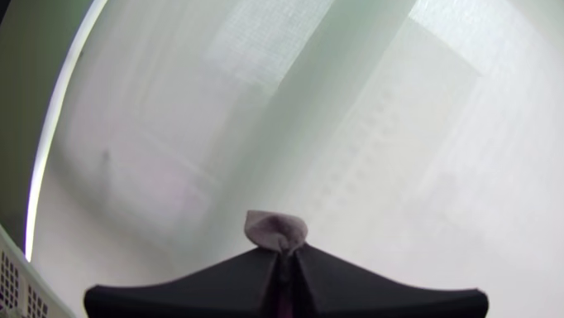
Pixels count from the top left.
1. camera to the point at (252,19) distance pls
17.8 inches
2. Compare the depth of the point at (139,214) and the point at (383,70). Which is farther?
the point at (139,214)
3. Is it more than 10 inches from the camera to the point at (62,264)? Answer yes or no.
yes
